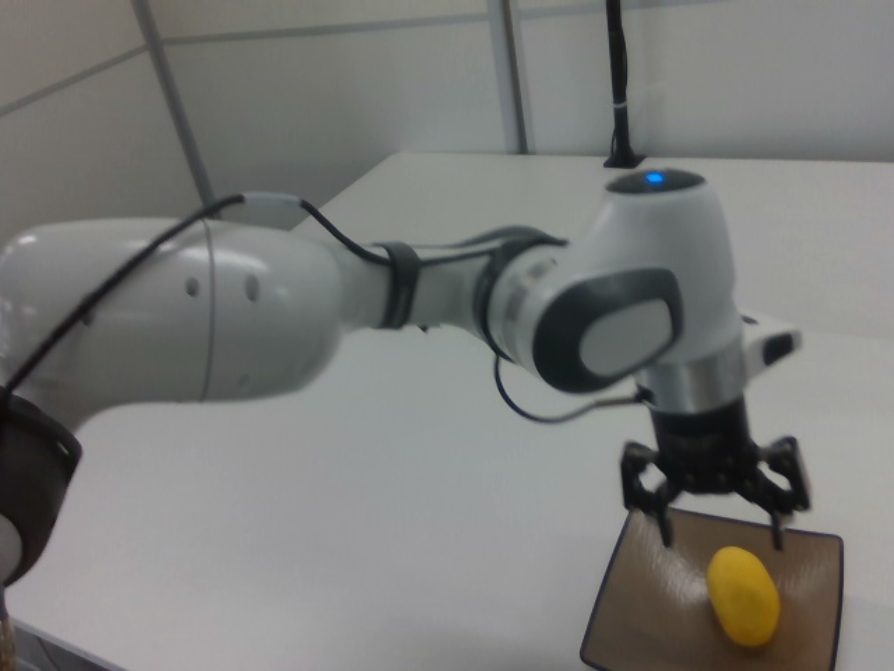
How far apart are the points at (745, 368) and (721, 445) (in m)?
0.065
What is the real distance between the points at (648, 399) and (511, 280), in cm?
15.1
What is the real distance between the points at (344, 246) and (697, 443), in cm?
31.2
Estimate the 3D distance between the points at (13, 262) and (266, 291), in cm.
12.9
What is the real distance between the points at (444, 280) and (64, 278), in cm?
28.5
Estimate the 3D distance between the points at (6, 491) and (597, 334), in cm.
35.4
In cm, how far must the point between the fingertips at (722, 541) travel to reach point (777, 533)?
5.3
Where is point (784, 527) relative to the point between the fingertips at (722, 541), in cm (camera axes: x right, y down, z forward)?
3.9, -2.1, -3.8
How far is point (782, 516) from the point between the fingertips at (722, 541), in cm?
6.9
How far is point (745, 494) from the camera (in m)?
0.693
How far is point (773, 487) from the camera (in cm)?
71.0
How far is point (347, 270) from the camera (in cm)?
56.4
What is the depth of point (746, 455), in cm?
68.0
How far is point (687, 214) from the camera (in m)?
0.572
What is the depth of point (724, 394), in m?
0.633
